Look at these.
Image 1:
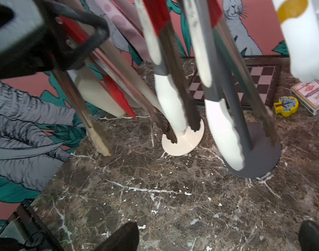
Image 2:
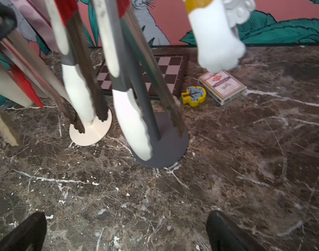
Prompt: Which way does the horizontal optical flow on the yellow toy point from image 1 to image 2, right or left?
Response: Left.

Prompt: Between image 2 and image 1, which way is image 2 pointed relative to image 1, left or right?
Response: Right.

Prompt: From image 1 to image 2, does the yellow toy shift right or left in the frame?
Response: Left.

